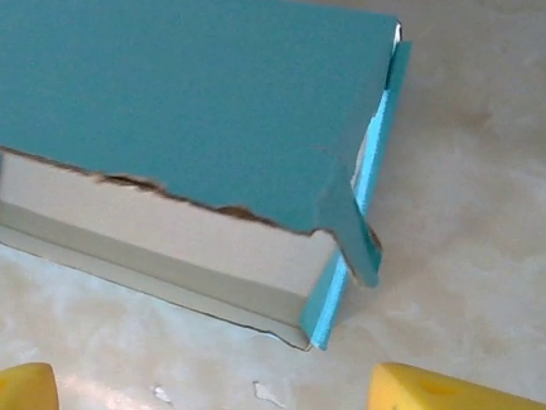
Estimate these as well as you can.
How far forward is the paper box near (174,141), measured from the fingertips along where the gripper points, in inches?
0.8 inches

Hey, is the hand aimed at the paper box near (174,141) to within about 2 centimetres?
no

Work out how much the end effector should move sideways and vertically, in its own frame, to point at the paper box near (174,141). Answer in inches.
left 0.3 inches, then up 1.6 inches

